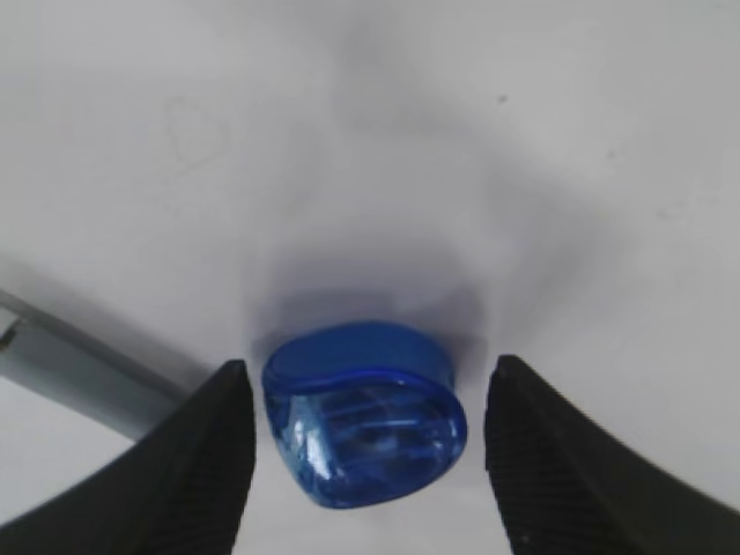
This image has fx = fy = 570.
<question>the depth at the blue pencil sharpener? (in cm)</question>
<answer>10.5 cm.</answer>
<question>Does a 2 cm opening suffice to grasp the blue pencil sharpener across its width?</question>
<answer>No.</answer>
